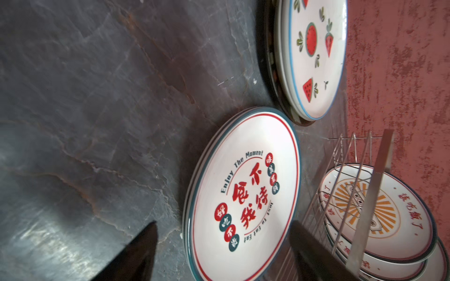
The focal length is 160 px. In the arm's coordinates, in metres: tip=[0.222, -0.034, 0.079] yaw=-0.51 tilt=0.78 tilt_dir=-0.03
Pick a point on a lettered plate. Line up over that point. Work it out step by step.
Lettered plate: at (242, 202)
Going straight down, the gripper lands at: (187, 203)
Error right in the image ≈ 0.084 m
Error up in the image ≈ -0.034 m
Image right, in the arm's axes = (cos(yaw), sin(yaw)) = (cos(-0.51), sin(-0.51)) = (0.873, -0.488)
Image up, in the arm's axes = (-sin(yaw), cos(yaw)) = (0.488, 0.873)
Move = error right · image right + error up · image up = 0.084 · (0.873, -0.488) + (-0.034) · (0.488, 0.873) = (0.057, -0.071) m
Target = tip + move = (0.222, -0.034) + (0.057, -0.071) = (0.279, -0.105) m
Length of the move = √(0.057² + (-0.071)²) = 0.091 m
Lined up to begin with (within 0.02 m)? 0.091 ≥ 0.02, so no
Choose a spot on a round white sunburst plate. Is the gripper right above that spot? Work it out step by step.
Round white sunburst plate: at (402, 239)
Going straight down, the gripper lands at: (187, 203)
Error right in the image ≈ 0.348 m
Error up in the image ≈ -0.137 m
Image right, in the arm's axes = (cos(yaw), sin(yaw)) = (cos(-0.51), sin(-0.51)) = (0.873, -0.488)
Image up, in the arm's axes = (-sin(yaw), cos(yaw)) = (0.488, 0.873)
Move = error right · image right + error up · image up = 0.348 · (0.873, -0.488) + (-0.137) · (0.488, 0.873) = (0.237, -0.289) m
Target = tip + move = (0.222, -0.034) + (0.237, -0.289) = (0.459, -0.323) m
Length of the move = √(0.237² + (-0.289)²) = 0.374 m
Lined up (within 0.02 m)? 0.374 ≥ 0.02, so no
